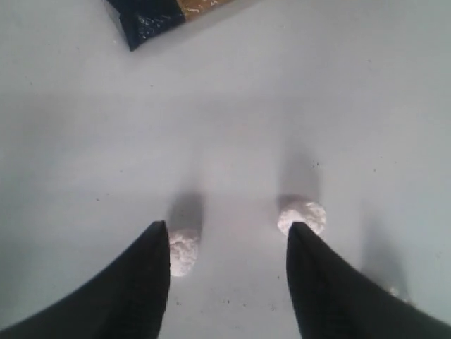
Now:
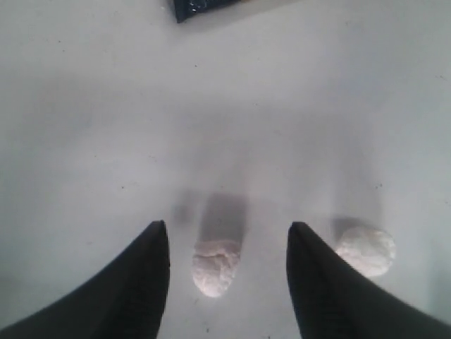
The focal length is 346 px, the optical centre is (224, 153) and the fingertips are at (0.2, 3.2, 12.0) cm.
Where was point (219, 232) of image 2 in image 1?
[181, 223]
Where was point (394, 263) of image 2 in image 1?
[326, 226]
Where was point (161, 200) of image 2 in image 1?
[132, 204]
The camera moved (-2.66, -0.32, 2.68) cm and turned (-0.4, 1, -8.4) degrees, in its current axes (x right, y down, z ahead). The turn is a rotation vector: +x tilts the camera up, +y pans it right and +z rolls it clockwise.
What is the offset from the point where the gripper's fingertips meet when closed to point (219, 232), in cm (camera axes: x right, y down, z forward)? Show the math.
Same point in image 1: (181, 223)
Lens distortion: small
Corrected for the turn = (181, 223) rotated by (0.4, -1, 8.4) degrees = (165, 213)
Shift in x = 165 - 219 = -54 px
Pixels from centre = 165 - 224 = -59 px
Depth = (focal length * move right - pixels from centre * move ahead) / shift = (346 * (-2.66) - (-59) * 2.68) / (-54) = (-920.36 - (-158.12)) / (-54) = -762.24 / (-54) = 14.1 cm
Right of the camera = (x - centre x) * depth / focal length = (219 - 224) * 14.1 / 346 = -0.2 cm
Down from the camera = (y - centre y) * depth / focal length = (232 - 153) * 14.1 / 346 = 3.2 cm
From the fingertips = (right, down, depth) - fingertips = (-0.2, 3.2, 14.1) - (0.2, 3.2, 12.0) = (-0.4, 0.0, 2.1) cm
Is that point where the fingertips would close? no
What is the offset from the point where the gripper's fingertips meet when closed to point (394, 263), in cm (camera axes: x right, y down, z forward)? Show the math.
Same point in image 1: (326, 226)
Lens distortion: small
Corrected for the turn = (326, 226) rotated by (0.4, -1, 8.4) degrees = (308, 237)
Shift in x = 308 - 394 = -86 px
Pixels from centre = 308 - 224 = 84 px
Depth = (focal length * move right - pixels from centre * move ahead) / shift = (346 * (-2.66) - 84 * 2.68) / (-86) = (-920.36 - 225.12) / (-86) = -1145.48 / (-86) = 13.3 cm
Right of the camera = (x - centre x) * depth / focal length = (394 - 224) * 13.3 / 346 = 6.5 cm
Down from the camera = (y - centre y) * depth / focal length = (263 - 153) * 13.3 / 346 = 4.2 cm
From the fingertips = (right, down, depth) - fingertips = (6.5, 4.2, 13.3) - (0.2, 3.2, 12.0) = (6.3, 1.0, 1.3) cm
Is that point where the fingertips would close? no
